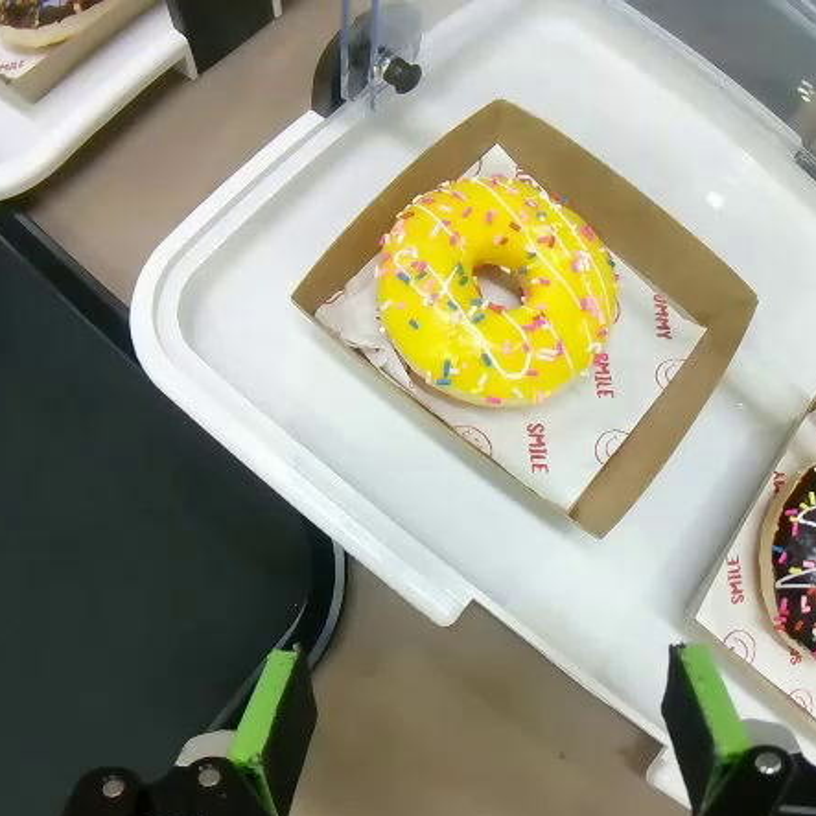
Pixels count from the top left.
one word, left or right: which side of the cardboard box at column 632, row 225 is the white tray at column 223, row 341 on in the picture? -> Left.
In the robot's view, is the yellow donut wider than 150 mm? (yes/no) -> No.
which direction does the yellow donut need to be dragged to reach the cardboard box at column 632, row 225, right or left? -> Right.
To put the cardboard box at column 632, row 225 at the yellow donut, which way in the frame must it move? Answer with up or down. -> Down.
